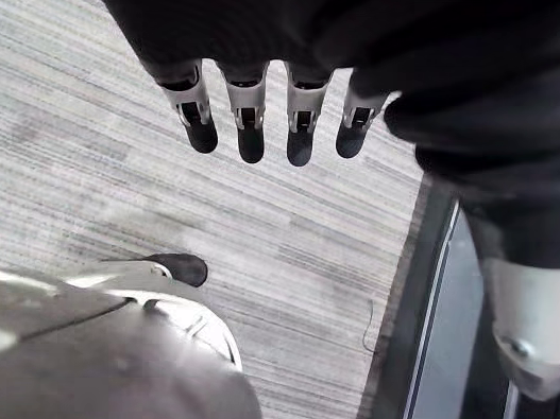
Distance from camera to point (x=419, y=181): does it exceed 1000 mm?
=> no
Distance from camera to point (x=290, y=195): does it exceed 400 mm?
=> yes
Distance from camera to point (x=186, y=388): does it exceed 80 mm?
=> yes
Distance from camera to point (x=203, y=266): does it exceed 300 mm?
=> yes
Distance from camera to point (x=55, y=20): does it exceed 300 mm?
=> yes
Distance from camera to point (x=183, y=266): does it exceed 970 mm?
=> no
